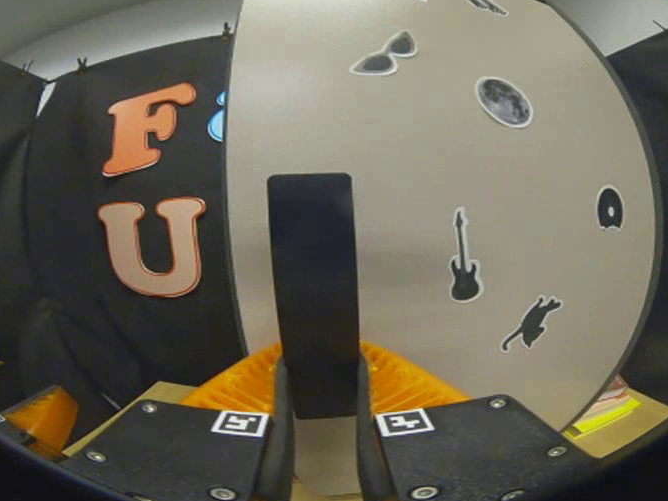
- Find the distance between the point at (214, 172) and the point at (394, 36). I need it in millimeters. Roughly is fine. Digits only.
= 546
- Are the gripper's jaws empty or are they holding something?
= Holding something
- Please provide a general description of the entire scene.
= A gripper with orange fingers and black plates bearing square markers is positioned before a large beige panel decorated with stickers, including a guitar, a moon, sunglasses and a cat. A black, strip-like object stands upright in front of the panel. To the left, a dark curtain displays large orange letters, and a yellowish surface is visible below.
- Straight-line distance, the door near (477, 182) to the point at (407, 257), in millimeters? Roughly is fine. Digits only.
= 64
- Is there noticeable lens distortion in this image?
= Yes, strong fisheye distortion
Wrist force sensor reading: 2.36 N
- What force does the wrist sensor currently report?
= 2.36 N
- How far away does the point at (411, 118) sit from the point where this was shot, in millimeters? Roughly is fine. Digits only.
= 158
- Nearer to camera: the point at (214, 172), or the point at (384, 313)?
= point at (384, 313)
